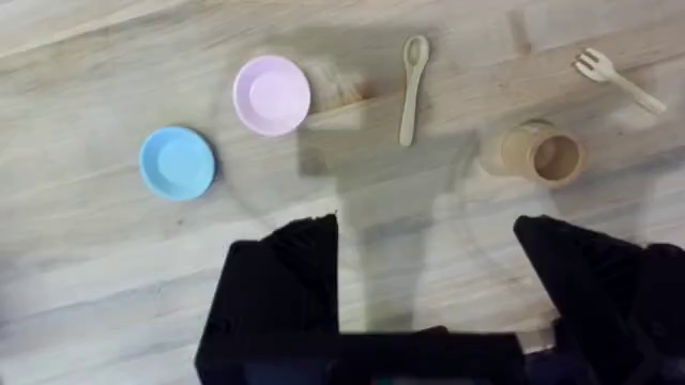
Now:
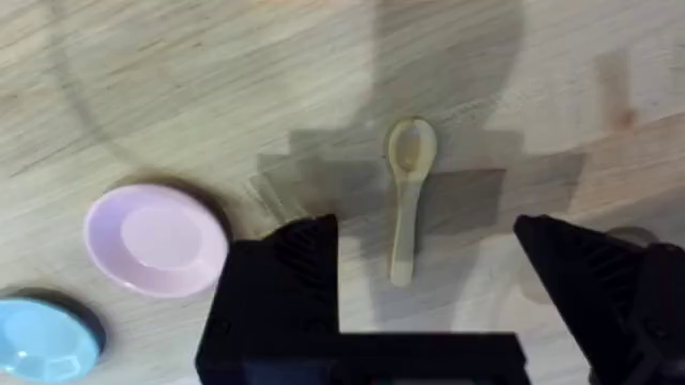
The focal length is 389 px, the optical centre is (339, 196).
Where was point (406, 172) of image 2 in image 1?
[412, 66]
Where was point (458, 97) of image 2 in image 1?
[440, 27]
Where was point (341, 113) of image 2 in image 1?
[380, 30]
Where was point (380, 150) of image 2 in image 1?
[398, 53]
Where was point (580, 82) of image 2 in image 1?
[501, 25]
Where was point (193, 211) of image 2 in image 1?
[295, 74]
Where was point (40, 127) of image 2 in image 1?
[226, 22]
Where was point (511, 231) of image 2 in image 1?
[470, 115]
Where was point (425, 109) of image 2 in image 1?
[423, 32]
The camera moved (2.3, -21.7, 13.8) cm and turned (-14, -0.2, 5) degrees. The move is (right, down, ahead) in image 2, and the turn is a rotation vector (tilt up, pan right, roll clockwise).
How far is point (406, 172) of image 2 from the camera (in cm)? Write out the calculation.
In image 1: (412, 66)
Lens distortion: small
Corrected for the turn = (412, 66) rotated by (14, 0.2, -5) degrees = (405, -59)
Parallax in y = -59 − 172 = -231 px
Pixels from centre = -59 − 196 = -255 px
Depth = (focal length × move down − pixels from centre × move ahead) / parallax = (389 × (-21.7) − (-255) × 13.8) / (-231) = (-8441.3 − (-3519)) / (-231) = -4922.3 / (-231) = 21.3 cm
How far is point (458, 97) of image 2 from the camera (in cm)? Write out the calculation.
In image 1: (440, 27)
Lens distortion: small
Corrected for the turn = (440, 27) rotated by (14, 0.2, -5) degrees = (436, -113)
Parallax in y = -113 − 97 = -210 px
Pixels from centre = -113 − 196 = -309 px
Depth = (focal length × move down − pixels from centre × move ahead) / parallax = (389 × (-21.7) − (-309) × 13.8) / (-210) = (-8441.3 − (-4264.2)) / (-210) = -4177.1 / (-210) = 19.9 cm
